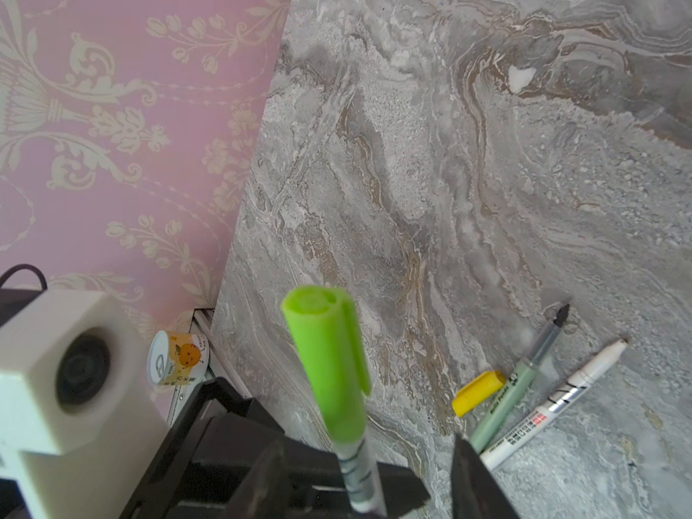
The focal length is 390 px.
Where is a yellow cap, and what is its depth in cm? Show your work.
Position in the image: (478, 392)
Opposite edges: (453, 408), (502, 373)
Apparent size = sqrt((502 - 453)^2 + (408 - 373)^2) = 60 px
Physical size: about 4.3 cm
Depth = focal length * physical size / apparent size = 390 * 4.3 / 60 = 27.9 cm
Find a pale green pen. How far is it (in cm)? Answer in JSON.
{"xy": [520, 384], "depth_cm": 24.3}
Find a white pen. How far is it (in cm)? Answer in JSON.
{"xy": [556, 402], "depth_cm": 22.8}
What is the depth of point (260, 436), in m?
0.144
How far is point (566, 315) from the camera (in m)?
0.233
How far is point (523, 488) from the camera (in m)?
0.245
